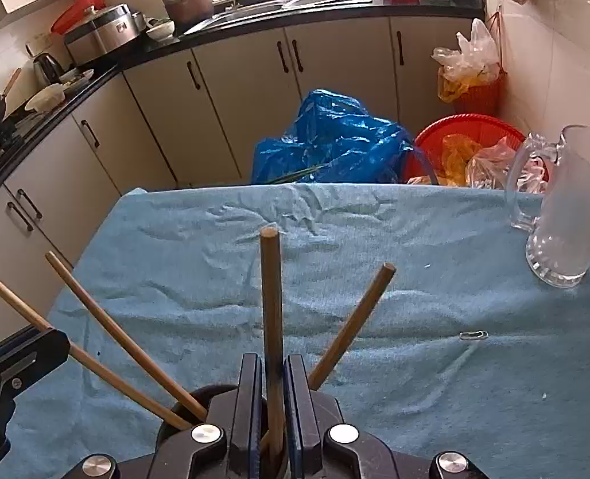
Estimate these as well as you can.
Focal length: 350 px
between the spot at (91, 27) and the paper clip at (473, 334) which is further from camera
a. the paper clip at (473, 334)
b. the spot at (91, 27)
b
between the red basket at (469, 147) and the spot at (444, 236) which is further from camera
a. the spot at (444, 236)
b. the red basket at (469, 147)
b
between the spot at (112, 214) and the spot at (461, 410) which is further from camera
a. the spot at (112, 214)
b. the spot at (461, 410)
a
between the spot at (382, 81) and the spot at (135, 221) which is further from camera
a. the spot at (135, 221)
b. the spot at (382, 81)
b
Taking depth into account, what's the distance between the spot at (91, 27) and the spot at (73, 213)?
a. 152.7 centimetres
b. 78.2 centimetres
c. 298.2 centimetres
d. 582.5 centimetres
b
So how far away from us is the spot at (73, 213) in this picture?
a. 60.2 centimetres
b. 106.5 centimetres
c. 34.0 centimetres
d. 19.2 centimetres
b
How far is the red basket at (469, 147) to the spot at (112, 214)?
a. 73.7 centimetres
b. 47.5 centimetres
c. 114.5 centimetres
a
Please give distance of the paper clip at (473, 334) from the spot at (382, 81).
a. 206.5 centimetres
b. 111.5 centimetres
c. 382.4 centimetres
b
